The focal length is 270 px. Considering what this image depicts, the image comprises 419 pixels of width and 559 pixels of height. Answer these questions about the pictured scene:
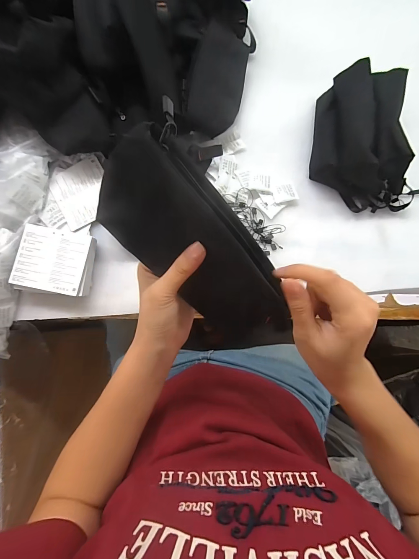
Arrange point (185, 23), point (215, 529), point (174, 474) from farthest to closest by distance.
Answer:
point (185, 23), point (174, 474), point (215, 529)

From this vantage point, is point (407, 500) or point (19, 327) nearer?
point (407, 500)

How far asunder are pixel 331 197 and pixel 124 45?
37.0 centimetres

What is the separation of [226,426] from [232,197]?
324 millimetres

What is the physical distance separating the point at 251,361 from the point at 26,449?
0.534 metres

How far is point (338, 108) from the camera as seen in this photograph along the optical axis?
1.362ft

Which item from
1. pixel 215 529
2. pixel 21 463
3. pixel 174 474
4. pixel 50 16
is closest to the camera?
pixel 215 529

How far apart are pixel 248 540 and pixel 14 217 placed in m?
0.471

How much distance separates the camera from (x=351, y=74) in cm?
40.3

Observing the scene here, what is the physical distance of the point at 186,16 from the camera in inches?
16.83

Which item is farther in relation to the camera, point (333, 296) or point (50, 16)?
point (50, 16)

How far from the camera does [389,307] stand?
0.426 meters

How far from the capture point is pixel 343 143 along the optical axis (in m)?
0.398

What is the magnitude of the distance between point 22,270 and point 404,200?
0.594 m

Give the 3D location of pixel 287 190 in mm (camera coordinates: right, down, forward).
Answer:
(127, -146, 440)

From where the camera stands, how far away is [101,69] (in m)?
0.387

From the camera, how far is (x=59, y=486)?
10.96 inches

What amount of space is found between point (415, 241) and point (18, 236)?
627mm

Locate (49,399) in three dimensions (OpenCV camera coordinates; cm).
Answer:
(-38.1, 28.6, 64.4)

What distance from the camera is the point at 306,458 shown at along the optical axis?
27.8cm

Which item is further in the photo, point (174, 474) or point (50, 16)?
point (50, 16)

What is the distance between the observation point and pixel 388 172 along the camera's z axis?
1.334ft

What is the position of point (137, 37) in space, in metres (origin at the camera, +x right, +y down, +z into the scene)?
(-0.091, -0.306, 0.341)
